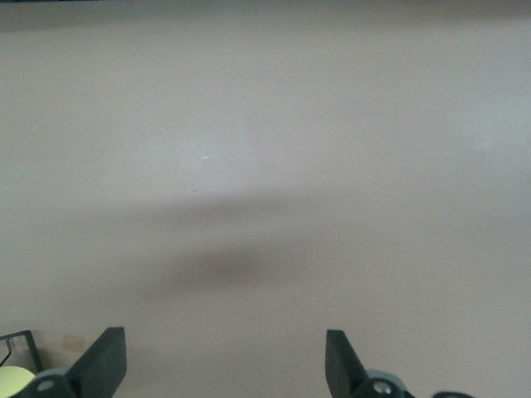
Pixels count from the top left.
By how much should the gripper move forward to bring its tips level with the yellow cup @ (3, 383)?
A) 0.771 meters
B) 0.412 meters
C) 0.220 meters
C
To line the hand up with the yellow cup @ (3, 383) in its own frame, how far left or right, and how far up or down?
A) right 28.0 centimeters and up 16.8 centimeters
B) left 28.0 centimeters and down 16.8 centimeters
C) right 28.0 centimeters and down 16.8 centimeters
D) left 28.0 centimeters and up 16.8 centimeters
B
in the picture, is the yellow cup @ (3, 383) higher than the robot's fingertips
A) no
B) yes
A
